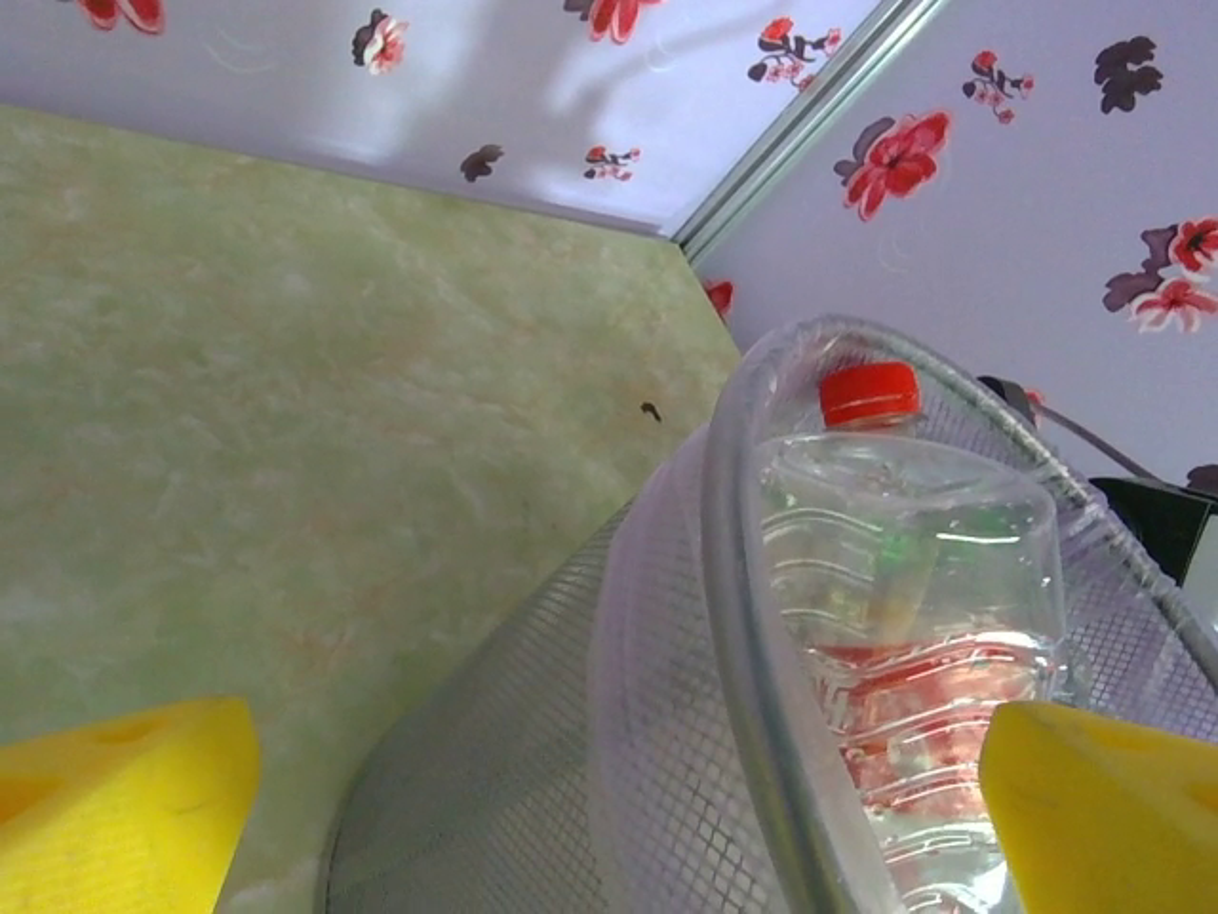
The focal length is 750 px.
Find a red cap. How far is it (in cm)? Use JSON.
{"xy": [864, 391], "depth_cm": 23.5}
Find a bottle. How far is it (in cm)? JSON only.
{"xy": [906, 518], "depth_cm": 21.4}
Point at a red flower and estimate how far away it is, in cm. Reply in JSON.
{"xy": [899, 162], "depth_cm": 72.8}
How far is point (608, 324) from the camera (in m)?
0.67
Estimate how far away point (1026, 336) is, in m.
0.67
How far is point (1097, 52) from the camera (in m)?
0.61
